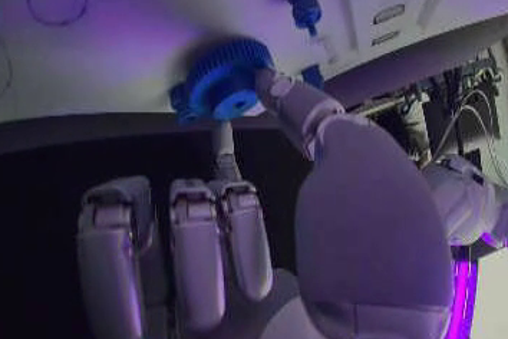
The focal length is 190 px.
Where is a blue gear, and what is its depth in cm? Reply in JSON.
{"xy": [220, 85], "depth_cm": 11.2}
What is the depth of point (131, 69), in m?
0.09
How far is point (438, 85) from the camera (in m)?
0.61
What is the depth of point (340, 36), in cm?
13.7
